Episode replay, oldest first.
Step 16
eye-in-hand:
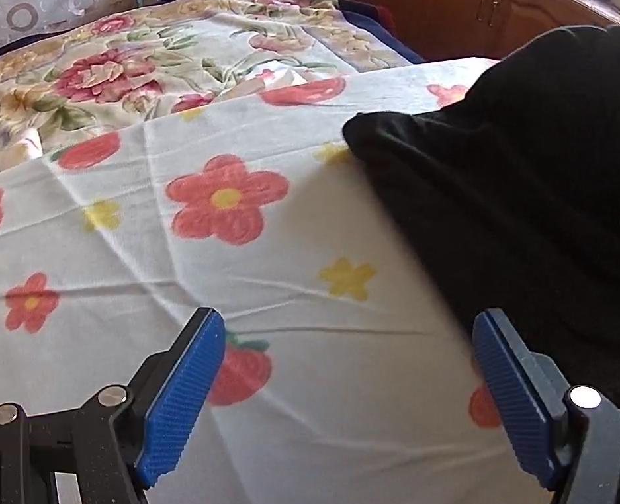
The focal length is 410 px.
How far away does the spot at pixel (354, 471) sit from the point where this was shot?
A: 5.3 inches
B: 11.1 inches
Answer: A
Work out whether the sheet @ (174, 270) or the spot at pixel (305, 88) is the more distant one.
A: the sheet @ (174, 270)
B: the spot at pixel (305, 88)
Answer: B
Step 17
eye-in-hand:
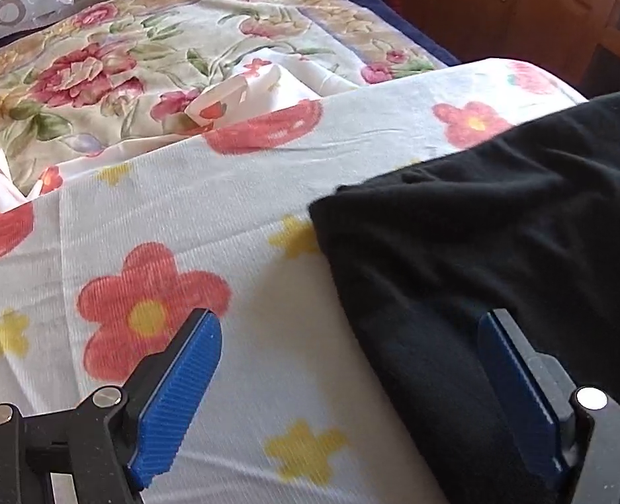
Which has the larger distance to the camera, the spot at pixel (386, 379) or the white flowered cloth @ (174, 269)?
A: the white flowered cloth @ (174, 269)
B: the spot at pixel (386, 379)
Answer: A
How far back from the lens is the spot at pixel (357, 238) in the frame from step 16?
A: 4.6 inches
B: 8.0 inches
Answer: B
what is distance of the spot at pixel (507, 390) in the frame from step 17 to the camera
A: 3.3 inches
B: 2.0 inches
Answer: A
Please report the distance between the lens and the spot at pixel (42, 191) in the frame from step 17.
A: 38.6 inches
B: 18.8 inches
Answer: B
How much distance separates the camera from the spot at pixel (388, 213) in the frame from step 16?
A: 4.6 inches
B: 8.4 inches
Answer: B
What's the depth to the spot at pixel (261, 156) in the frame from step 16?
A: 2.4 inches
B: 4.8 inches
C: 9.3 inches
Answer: C
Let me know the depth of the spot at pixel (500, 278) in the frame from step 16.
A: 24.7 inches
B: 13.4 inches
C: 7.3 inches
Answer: C
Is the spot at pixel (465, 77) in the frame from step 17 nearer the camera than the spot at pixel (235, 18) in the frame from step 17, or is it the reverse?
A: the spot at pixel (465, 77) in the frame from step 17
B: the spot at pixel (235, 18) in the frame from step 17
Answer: A
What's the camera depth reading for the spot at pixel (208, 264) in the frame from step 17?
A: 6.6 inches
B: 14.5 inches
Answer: A
